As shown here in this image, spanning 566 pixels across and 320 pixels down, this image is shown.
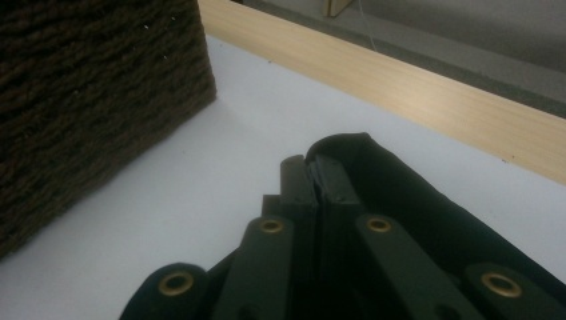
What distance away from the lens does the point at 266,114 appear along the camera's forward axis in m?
0.229

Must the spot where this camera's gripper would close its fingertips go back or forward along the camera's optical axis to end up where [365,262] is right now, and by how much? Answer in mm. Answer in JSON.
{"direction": "back", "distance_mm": 48}

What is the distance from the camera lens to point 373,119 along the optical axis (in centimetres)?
22.4

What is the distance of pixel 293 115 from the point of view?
0.748 feet

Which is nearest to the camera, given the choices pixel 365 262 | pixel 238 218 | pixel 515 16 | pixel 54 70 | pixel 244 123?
pixel 365 262

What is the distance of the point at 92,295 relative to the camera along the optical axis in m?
0.154

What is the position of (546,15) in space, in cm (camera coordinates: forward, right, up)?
(151.3, 137.8, 75.9)

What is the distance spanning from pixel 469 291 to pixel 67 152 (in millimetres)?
187

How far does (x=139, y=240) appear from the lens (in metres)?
0.171

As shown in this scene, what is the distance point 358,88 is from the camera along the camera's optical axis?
272mm

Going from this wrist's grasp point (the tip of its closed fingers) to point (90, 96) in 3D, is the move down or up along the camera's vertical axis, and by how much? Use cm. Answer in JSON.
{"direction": "up", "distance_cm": 4.0}

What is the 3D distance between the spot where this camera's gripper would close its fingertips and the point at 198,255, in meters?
0.092

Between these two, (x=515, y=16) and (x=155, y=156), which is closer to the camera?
(x=155, y=156)

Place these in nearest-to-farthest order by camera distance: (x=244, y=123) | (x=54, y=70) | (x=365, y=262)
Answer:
(x=365, y=262), (x=54, y=70), (x=244, y=123)

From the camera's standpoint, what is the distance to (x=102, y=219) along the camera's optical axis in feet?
0.587

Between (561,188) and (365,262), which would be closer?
(365,262)

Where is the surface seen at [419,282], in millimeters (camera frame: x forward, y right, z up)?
(52, 25, -22)

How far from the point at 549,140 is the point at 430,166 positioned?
0.121 metres

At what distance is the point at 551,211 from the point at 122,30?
26.9 centimetres

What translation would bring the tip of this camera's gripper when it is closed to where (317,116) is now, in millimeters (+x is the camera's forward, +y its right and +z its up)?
(114, 18, 41)

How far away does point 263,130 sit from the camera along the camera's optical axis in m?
0.219

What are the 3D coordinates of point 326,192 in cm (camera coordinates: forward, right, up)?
(8.4, 1.3, -0.9)

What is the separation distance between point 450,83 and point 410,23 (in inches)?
57.39

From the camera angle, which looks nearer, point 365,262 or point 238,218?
point 365,262

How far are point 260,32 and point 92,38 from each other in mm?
219

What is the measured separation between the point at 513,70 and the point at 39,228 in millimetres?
1652

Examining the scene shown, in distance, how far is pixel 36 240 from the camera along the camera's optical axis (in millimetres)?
171
